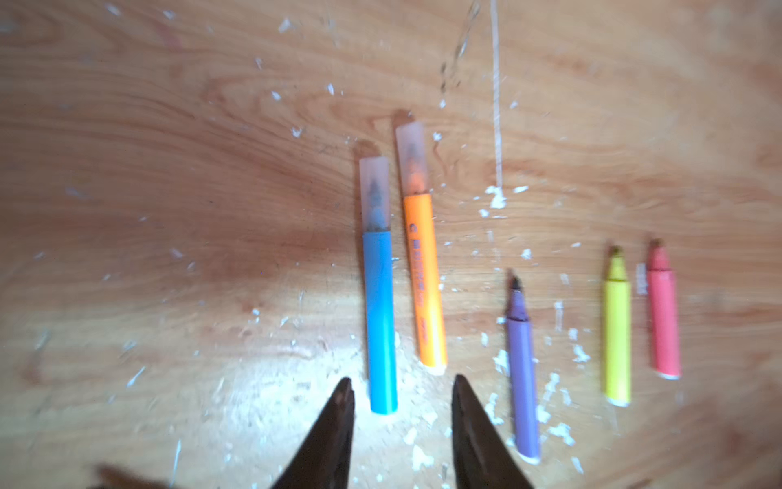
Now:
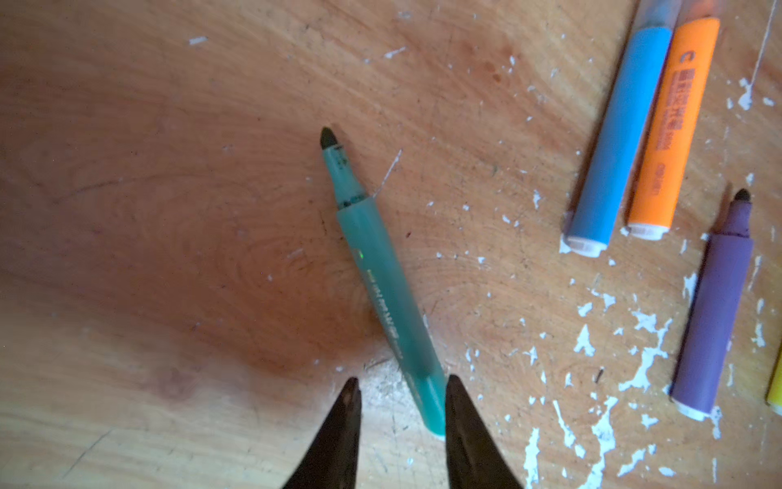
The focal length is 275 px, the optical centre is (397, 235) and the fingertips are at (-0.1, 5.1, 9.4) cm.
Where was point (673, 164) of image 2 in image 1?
[428, 316]
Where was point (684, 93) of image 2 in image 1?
[418, 259]
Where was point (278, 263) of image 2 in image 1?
out of view
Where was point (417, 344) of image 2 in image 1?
out of view
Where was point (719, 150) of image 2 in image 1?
[489, 252]
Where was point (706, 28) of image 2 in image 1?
[418, 202]
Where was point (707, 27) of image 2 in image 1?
[419, 201]
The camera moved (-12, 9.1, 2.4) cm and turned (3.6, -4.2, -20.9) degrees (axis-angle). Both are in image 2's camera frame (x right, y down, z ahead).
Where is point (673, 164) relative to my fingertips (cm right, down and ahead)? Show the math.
In image 1: (428, 316)
Lens distortion: small
Corrected for the turn = (428, 316) rotated by (-3.6, 4.2, 20.9) degrees = (414, 345)
Shift in x = 414 - 673 = -259 px
Pixels from centre = 414 - 397 = 17 px
Depth = (focal length · move right - pixels from centre · move ahead) / shift = (275 · (-12) - 17 · 2.4) / (-259) = (-3300 - 40.8) / (-259) = -3340.8 / (-259) = 12.9 cm
Right of the camera ≈ 13.0 cm
Down from the camera ≈ -3.1 cm
Offset = (right, down, depth) - fingertips = (13.0, -3.1, 12.9) - (-0.1, 5.1, 9.4) = (13.1, -8.2, 3.5) cm
Is that point where the fingertips would close? no
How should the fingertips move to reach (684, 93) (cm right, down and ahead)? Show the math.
In image 1: (418, 259)
Lens distortion: small
Corrected for the turn = (418, 259) rotated by (-3.6, 4.2, 20.9) degrees = (425, 286)
Shift in x = 425 - 684 = -259 px
Pixels from centre = 425 - 397 = 28 px
Depth = (focal length · move right - pixels from centre · move ahead) / shift = (275 · (-12) - 28 · 2.4) / (-259) = (-3300 - 67.2) / (-259) = -3367.2 / (-259) = 13.0 cm
Right of the camera ≈ 13.6 cm
Down from the camera ≈ -6.3 cm
Offset = (right, down, depth) - fingertips = (13.6, -6.3, 13.0) - (-0.1, 5.1, 9.4) = (13.7, -11.4, 3.6) cm
Is that point where the fingertips would close? no
